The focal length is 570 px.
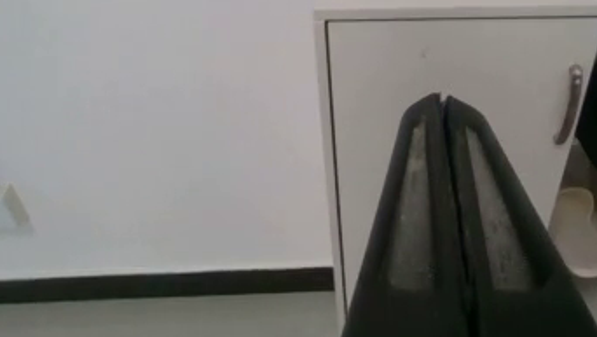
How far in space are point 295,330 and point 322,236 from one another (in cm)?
20.2

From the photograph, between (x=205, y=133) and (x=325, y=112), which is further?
(x=205, y=133)

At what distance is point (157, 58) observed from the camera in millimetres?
872

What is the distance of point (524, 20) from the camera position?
47.5 cm

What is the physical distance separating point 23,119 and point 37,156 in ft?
0.249

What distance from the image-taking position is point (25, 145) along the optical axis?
999 mm

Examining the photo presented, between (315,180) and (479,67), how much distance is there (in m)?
0.538

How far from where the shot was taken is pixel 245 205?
3.509ft

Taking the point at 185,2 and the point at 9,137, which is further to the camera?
the point at 9,137

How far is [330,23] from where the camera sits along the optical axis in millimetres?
483

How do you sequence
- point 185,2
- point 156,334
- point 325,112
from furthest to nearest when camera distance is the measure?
point 156,334, point 185,2, point 325,112

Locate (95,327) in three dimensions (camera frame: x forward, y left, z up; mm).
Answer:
(1222, 390, -310)

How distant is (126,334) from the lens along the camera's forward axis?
47.45 inches

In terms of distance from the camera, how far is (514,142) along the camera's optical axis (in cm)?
56.8

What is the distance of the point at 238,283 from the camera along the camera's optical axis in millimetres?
1207

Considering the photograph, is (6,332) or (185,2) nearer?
(185,2)

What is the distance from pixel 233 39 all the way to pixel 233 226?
1.298 feet

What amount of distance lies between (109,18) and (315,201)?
1.477 feet

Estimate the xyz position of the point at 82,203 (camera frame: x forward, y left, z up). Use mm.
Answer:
(1084, 370, -59)

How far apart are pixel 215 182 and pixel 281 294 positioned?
318 mm

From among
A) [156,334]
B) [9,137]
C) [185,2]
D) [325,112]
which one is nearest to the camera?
[325,112]

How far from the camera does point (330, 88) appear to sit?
0.523 metres

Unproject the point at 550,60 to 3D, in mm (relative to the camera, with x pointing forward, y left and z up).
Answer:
(502, -235, 101)
